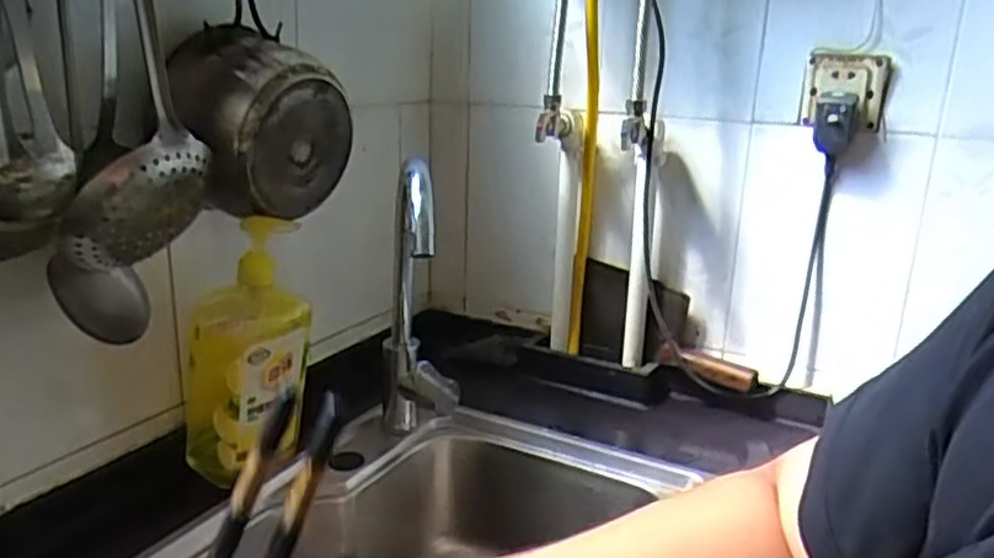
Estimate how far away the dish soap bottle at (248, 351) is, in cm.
79.4
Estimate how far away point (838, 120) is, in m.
0.85
